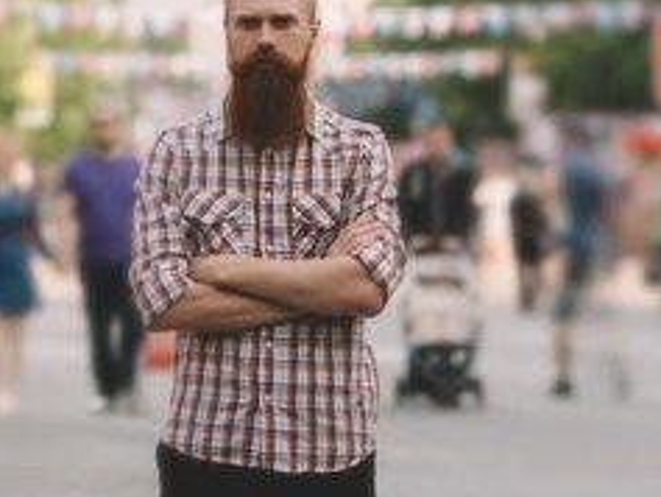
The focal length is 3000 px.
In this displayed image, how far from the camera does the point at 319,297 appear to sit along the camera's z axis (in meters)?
4.87

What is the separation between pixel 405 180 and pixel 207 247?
14109 mm

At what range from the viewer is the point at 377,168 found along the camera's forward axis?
5.00 meters

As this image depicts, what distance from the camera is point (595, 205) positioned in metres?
22.9

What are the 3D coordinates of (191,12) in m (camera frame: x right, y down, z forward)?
(-2.06, -3.48, 44.25)

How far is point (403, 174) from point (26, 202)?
264cm

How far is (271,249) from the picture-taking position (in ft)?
16.3

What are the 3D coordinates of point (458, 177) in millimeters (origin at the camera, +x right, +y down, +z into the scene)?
(812, -450, 18992)

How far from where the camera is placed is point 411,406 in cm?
1961

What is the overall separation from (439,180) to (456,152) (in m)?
0.70

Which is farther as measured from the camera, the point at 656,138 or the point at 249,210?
the point at 656,138

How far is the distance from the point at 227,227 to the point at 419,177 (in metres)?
13.9

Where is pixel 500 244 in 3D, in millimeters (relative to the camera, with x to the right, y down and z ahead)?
(3047, -74, 53714)

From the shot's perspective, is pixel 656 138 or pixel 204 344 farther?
pixel 656 138

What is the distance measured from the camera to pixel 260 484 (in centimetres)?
497

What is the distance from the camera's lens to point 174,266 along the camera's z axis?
493 centimetres

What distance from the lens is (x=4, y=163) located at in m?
18.1

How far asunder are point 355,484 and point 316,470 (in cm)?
9

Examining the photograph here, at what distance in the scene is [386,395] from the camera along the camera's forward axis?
21338 mm

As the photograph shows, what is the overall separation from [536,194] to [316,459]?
17.7m
